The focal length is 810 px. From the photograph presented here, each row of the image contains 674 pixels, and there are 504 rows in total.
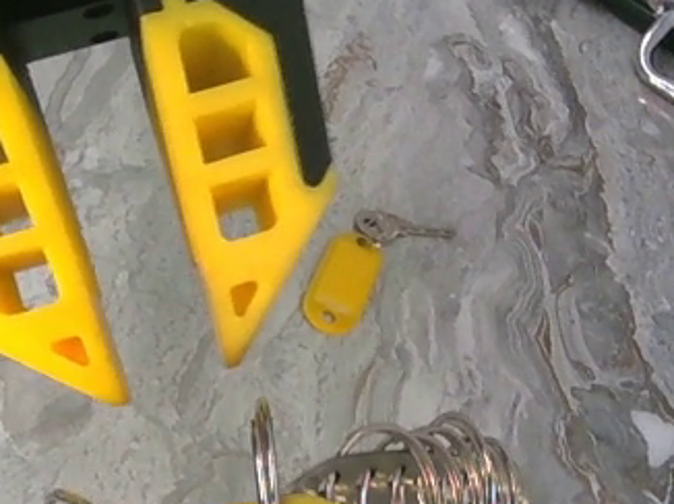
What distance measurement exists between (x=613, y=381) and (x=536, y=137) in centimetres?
13.0

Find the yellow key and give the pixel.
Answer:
(344,284)

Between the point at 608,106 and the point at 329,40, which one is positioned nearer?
the point at 329,40

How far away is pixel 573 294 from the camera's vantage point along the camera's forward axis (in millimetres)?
340

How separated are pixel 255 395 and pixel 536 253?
0.468 feet

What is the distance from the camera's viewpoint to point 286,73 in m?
0.130

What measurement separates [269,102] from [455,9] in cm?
34.2

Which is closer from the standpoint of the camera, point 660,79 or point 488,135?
point 488,135

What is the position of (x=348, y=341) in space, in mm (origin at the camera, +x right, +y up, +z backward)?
(4, -33, -296)

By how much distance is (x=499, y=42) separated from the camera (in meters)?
0.436

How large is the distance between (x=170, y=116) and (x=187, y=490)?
0.156 m

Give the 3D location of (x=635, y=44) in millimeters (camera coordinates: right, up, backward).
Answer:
(167, 118, -469)

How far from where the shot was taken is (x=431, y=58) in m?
0.412

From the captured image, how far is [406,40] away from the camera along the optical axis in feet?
1.362

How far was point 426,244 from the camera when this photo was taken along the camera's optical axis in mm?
335

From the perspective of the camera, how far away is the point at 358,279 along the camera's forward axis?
0.310 meters

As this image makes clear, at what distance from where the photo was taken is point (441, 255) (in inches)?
13.16

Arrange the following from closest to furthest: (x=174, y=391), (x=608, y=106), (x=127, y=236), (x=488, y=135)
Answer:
(x=174, y=391) → (x=127, y=236) → (x=488, y=135) → (x=608, y=106)
